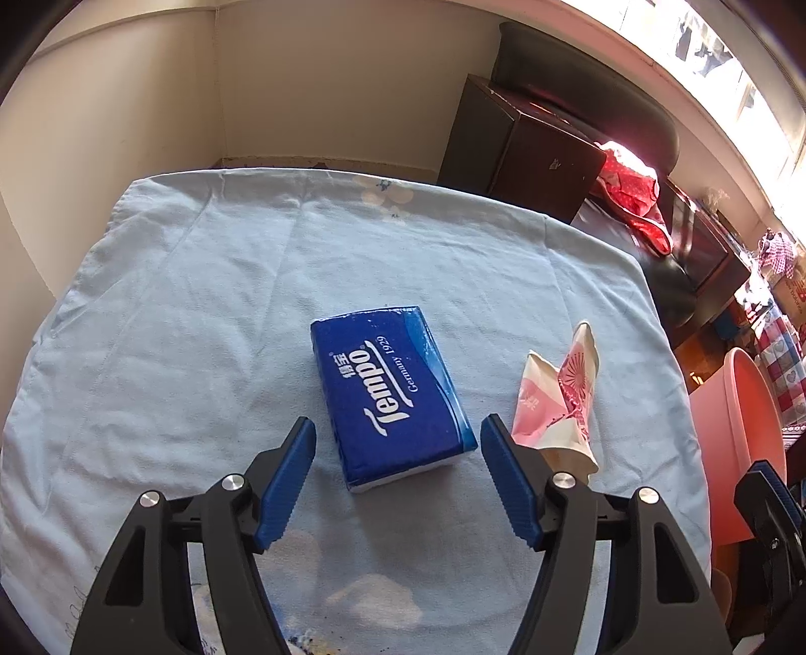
If the pink-and-white paper carton at column 555, row 428 were pushed sideways toward the image's nearest edge, would it go left or right?
Answer: right
After a pan to centre the light blue cloth at column 172, row 365 that goes twice as far as needed, on which side of centre does the light blue cloth at column 172, row 365 end up, right or left?
Answer: right
